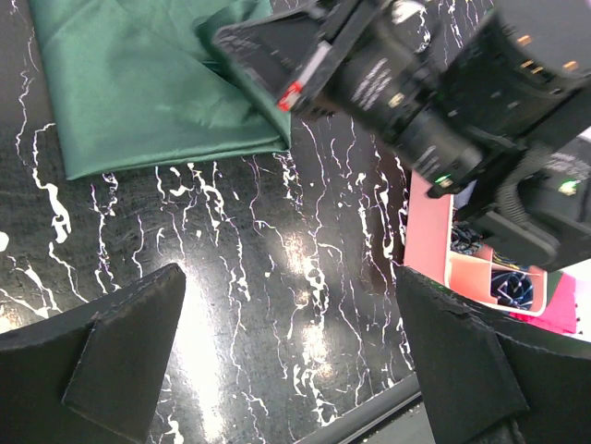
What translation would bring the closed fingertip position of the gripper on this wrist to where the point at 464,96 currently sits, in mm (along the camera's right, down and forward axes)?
(88, -86, 35)

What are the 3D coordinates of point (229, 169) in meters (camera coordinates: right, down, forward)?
(-0.075, -0.062, 0.400)

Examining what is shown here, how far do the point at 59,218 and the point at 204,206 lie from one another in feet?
0.430

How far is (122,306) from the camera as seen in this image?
3.69 inches

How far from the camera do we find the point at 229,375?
0.379 m

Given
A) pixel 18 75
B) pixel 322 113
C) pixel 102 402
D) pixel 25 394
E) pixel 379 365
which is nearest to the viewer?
pixel 25 394

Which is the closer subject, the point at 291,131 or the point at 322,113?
the point at 322,113

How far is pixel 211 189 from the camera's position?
38.8 centimetres

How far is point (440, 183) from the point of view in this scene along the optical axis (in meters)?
0.232

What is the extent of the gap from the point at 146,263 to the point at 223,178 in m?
0.120

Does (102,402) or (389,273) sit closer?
(102,402)

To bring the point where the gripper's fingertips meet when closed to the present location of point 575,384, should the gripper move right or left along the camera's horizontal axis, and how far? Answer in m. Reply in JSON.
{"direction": "right", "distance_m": 0.046}

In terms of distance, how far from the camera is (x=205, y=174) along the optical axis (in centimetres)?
38.6

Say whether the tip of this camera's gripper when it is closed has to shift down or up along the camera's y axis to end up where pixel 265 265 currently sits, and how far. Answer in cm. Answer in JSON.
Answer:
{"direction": "down", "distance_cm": 2.7}

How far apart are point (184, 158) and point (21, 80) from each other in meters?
0.150

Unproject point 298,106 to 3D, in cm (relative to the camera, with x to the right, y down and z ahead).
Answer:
(0.1, -7.8, 23.7)

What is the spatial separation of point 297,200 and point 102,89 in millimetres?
234

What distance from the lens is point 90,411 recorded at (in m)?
0.078

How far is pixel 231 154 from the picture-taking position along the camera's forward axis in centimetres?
39.9

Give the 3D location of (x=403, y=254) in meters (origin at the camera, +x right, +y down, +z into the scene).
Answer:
(0.154, 0.043, 0.522)

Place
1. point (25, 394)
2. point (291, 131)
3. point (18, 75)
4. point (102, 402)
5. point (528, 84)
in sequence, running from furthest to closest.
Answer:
point (291, 131), point (18, 75), point (528, 84), point (102, 402), point (25, 394)

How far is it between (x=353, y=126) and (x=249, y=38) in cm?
25.8

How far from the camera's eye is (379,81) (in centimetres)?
22.3

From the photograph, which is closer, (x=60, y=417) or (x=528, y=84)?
(x=60, y=417)

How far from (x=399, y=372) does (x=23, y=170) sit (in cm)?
49.3

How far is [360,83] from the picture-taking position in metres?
0.227

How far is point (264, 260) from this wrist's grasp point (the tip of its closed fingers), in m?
0.265
